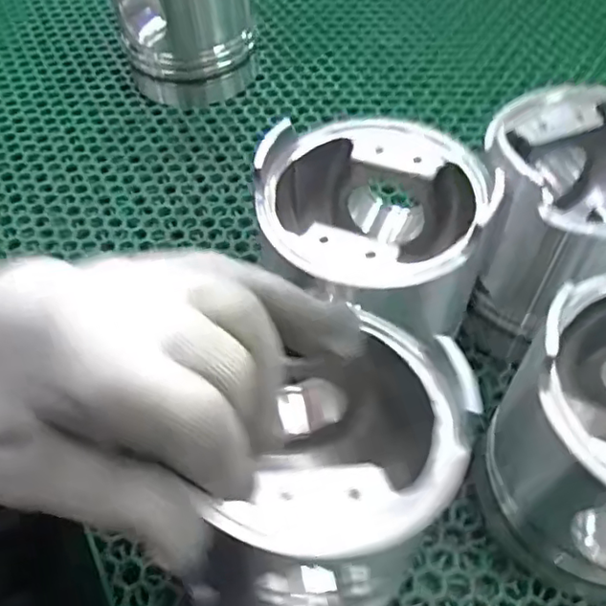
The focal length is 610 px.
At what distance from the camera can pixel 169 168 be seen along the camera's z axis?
1.386 ft

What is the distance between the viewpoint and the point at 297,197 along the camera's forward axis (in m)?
0.305

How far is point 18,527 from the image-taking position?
0.432 metres

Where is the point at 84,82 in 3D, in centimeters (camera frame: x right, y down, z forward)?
(-17.2, -17.0, 49.4)

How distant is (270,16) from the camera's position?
1.732ft

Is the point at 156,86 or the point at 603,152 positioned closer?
the point at 603,152

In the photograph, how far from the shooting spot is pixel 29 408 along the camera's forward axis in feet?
0.511

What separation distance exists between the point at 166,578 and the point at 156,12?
1.232ft

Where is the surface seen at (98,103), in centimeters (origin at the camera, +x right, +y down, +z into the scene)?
(-15.6, -14.8, 47.7)

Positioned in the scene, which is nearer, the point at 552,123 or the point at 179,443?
the point at 179,443

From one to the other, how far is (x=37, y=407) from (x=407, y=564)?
0.587ft

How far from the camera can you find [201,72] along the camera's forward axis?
448mm

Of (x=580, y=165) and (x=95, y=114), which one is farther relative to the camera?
(x=95, y=114)

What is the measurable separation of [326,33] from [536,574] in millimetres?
440

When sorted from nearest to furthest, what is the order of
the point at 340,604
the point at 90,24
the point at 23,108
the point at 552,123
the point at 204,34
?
the point at 340,604, the point at 552,123, the point at 204,34, the point at 23,108, the point at 90,24

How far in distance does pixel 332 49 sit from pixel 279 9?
2.65 inches

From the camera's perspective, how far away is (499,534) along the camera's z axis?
0.877 feet

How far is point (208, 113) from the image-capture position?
1.497 feet

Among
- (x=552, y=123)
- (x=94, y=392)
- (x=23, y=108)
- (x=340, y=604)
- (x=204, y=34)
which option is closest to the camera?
(x=94, y=392)

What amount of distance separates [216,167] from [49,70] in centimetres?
19.1

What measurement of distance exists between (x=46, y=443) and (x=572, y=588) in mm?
220

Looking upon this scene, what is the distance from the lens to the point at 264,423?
184 mm

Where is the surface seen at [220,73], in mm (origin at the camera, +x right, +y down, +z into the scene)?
(-59, -161, 452)
